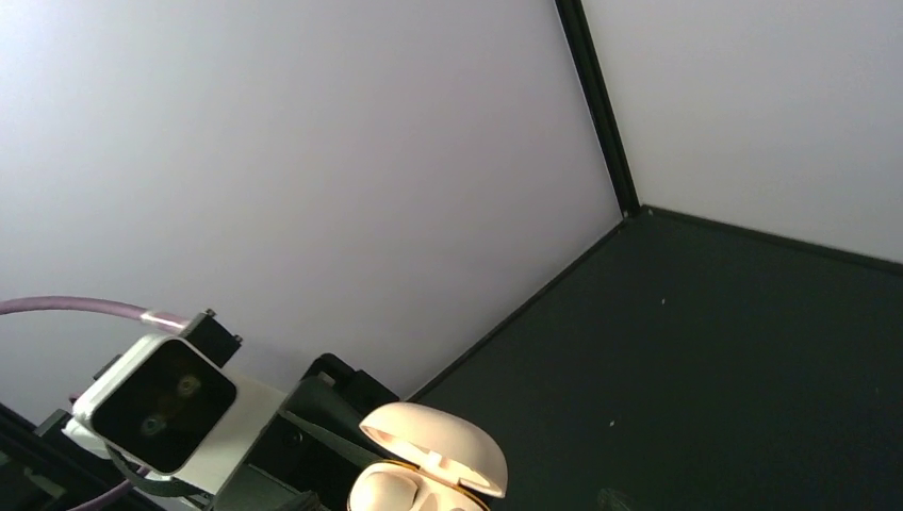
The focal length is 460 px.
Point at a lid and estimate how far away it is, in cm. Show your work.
Location: (424, 435)
Endpoints: (372, 413), (507, 475)
Span in pixels = sqrt((507 - 372)**2 + (475 - 413)**2) = 149 px
Actual span ~ 4.6 cm
Distance = focal length * actual span / span in pixels = 460 * 4.6 / 149 = 14.2 cm
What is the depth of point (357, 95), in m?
0.667
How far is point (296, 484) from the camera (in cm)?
18.7
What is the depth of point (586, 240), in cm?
95.0
